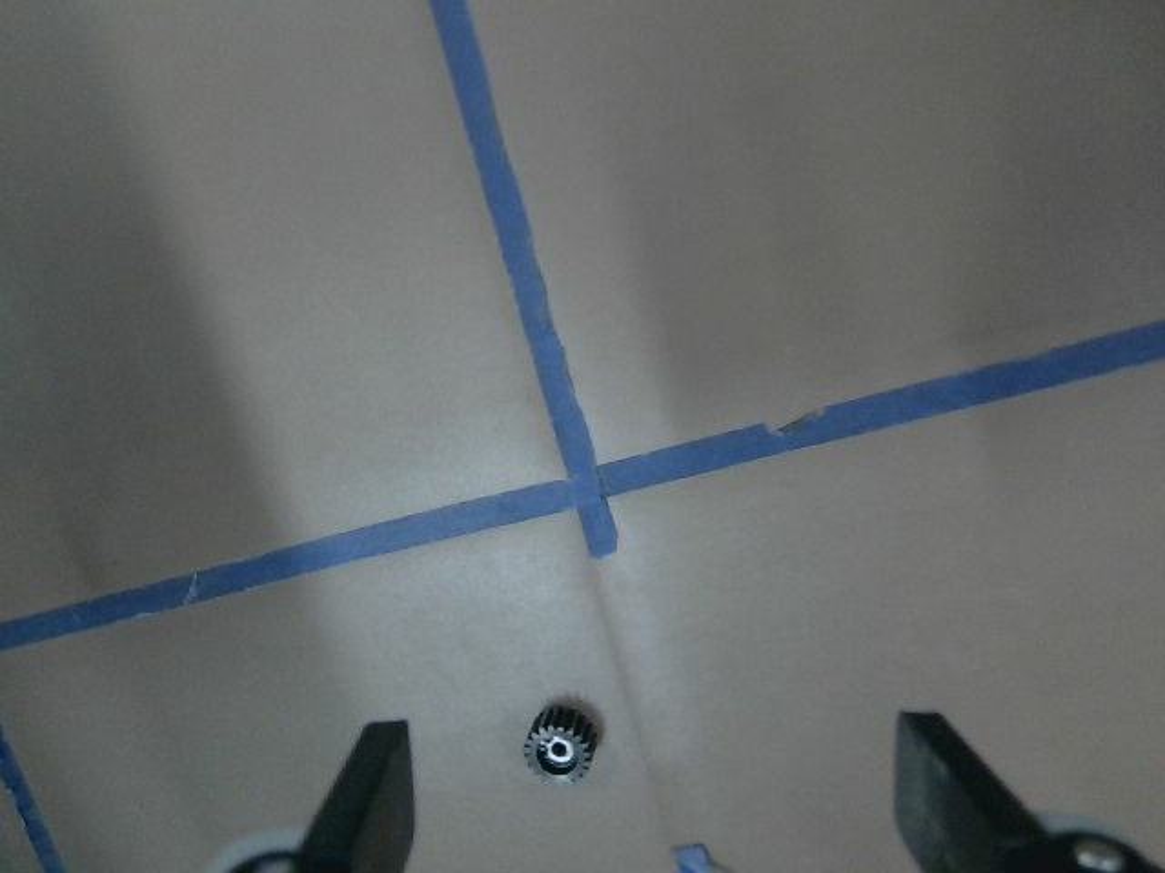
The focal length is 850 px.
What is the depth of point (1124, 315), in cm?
21.9
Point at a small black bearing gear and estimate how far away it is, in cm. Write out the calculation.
Position in the image: (565, 737)
Endpoints: (548, 780), (572, 707)
Span in the image = sqrt((572 - 548)^2 + (780 - 707)^2) = 77 px
Physical span ≈ 2.5 cm
Distance = focal length * physical span / span in the image = 850 * 2.5 / 77 = 27.6 cm
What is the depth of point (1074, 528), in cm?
23.3
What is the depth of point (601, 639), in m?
0.262
